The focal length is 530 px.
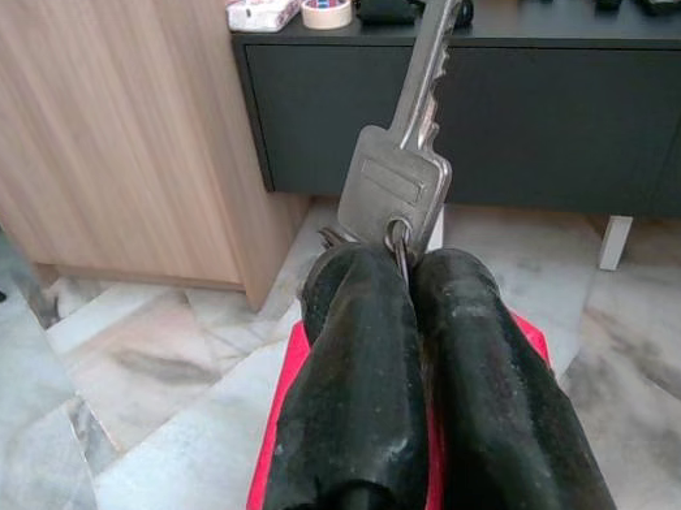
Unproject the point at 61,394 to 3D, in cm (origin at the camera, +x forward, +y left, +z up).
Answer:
(105.3, 53.9, -27.1)

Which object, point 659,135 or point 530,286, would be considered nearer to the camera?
point 659,135

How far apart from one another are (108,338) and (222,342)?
0.251 meters

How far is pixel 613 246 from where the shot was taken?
1091 mm

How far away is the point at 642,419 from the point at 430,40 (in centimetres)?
97.8

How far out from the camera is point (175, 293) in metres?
1.231

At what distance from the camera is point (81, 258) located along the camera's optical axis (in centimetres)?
118.3

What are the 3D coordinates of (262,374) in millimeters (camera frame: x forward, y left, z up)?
(1038, 152, -231)

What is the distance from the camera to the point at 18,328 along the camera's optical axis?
1.197 m

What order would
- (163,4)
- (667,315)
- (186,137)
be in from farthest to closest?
(667,315) > (186,137) > (163,4)

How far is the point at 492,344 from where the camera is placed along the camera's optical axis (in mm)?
65

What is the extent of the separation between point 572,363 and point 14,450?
3.367ft

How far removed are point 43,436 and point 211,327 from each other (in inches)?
13.85

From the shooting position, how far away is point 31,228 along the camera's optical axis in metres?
1.154

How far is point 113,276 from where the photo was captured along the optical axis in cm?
123.3

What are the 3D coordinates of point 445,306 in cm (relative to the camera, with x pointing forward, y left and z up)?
(7.5, -1.5, -0.7)

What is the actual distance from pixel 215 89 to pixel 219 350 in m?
0.516

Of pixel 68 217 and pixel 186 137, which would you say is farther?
pixel 68 217

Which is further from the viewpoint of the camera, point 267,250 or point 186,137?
point 267,250

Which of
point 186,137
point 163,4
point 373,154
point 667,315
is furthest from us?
point 667,315

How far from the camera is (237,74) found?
96.5 cm

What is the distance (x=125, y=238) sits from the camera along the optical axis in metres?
1.104

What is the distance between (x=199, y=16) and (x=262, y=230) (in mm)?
443
